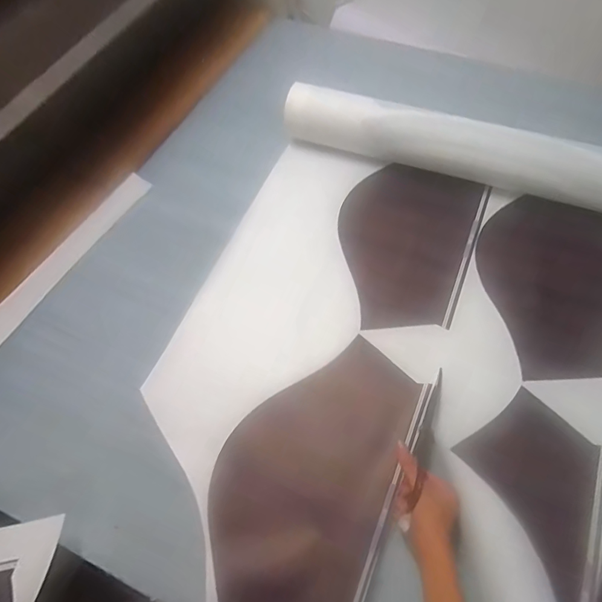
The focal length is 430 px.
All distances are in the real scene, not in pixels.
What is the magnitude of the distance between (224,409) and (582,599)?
54.7cm

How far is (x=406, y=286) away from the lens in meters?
0.76

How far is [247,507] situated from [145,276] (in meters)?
0.52

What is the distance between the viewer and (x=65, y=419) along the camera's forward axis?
33.44 inches

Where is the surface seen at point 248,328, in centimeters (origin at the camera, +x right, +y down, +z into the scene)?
(-8.3, 4.9, 74.1)

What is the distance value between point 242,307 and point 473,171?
1.750ft

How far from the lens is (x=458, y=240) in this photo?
31.71 inches

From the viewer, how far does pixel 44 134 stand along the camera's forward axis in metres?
0.89

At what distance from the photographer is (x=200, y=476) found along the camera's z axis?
0.64m

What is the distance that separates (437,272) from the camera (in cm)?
77.1

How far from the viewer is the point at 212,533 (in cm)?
60.1

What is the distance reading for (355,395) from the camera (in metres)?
0.66

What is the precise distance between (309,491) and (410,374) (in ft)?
0.77

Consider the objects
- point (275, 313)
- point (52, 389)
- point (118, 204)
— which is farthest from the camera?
point (118, 204)

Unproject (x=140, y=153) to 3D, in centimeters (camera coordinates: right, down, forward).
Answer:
(-37.1, -34.5, 109.4)

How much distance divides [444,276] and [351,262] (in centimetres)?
16.9

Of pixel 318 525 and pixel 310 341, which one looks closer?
pixel 318 525

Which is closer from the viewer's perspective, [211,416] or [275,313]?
[211,416]

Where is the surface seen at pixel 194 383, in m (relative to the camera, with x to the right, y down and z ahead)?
(-0.163, 0.133, 0.694)

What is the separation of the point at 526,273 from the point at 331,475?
49.1cm

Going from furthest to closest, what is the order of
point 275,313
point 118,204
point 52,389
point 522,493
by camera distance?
point 118,204 → point 52,389 → point 275,313 → point 522,493

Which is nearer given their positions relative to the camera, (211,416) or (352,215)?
(211,416)

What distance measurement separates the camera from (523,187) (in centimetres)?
84.6
